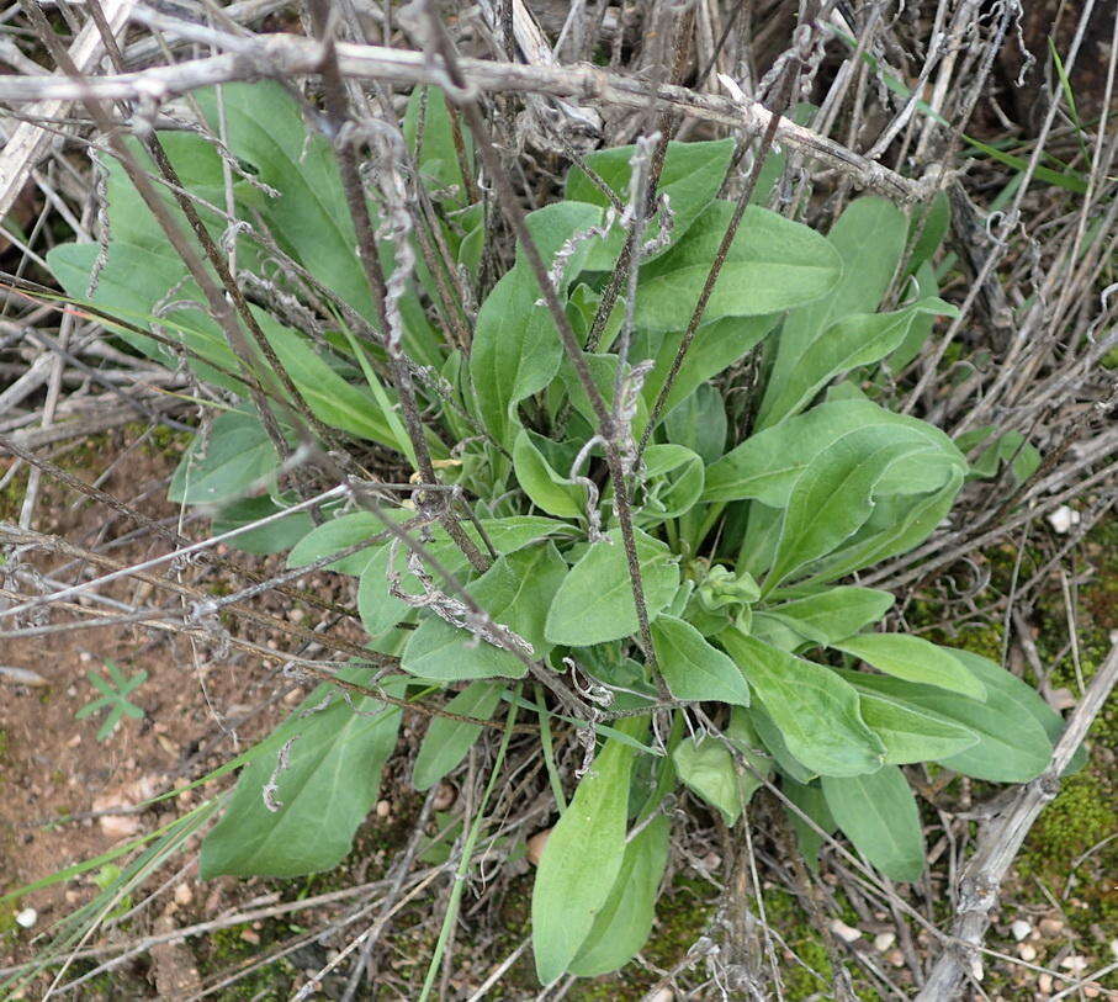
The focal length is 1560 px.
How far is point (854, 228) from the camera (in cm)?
46.8
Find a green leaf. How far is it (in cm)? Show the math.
Location: (816, 438)
Endpoints: (708, 470), (949, 440)
Size in pixels = √((949 - 708)² + (470 - 440)²) = 243 px
Real size ≈ 7.0 cm
Depth = focal length · real size / size in pixels = 1560 · 7.0 / 243 = 44.9 cm
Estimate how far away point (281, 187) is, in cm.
47.4
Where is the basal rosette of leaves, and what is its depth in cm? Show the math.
Location: (560, 513)
Endpoints: (109, 180), (1026, 779)
Size in pixels = √((1026 - 109)² + (779 - 180)²) = 1095 px
Real size ≈ 31.7 cm
Depth = focal length · real size / size in pixels = 1560 · 31.7 / 1095 = 45.2 cm
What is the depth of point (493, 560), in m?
0.43
